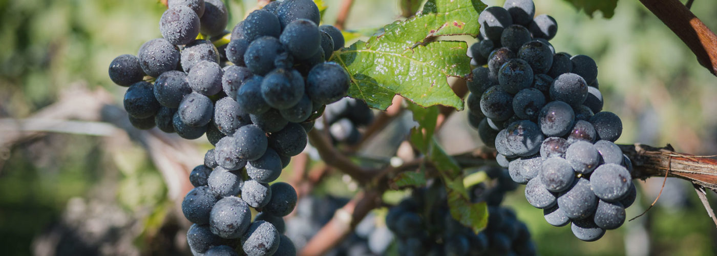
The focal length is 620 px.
Along the camera's viewing axis, the grape cluster at (345, 120) is 13.5 inches out.
